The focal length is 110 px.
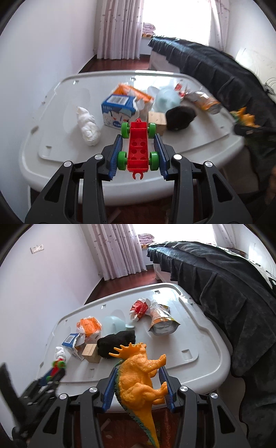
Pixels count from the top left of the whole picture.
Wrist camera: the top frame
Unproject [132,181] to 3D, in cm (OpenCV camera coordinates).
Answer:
(-0.9, 10.9, 14.2)

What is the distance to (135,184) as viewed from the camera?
0.136 meters

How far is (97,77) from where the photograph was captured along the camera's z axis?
0.393m

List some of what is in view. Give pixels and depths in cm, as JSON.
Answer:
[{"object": "glossy white counter", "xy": [51, 120], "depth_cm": 20.7}, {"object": "studded red plastic car", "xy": [138, 150], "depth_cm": 10.4}]

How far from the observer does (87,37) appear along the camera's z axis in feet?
3.739

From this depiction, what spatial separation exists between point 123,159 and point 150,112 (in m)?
0.147

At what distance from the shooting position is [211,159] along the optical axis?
0.556 ft

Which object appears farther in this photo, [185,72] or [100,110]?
[185,72]

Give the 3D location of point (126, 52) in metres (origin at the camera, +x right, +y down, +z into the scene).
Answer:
(-0.221, -1.119, 1.741)

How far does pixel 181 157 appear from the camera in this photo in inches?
2.89

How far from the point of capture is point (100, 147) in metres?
0.184

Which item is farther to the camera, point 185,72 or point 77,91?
point 185,72

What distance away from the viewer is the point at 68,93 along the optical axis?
29.8 centimetres

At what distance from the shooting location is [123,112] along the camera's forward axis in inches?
7.84

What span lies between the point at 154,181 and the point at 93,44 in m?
2.076

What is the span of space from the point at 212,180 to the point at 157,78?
0.436 m

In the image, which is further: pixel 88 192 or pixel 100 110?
pixel 100 110

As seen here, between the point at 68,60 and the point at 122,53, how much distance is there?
123.1 cm
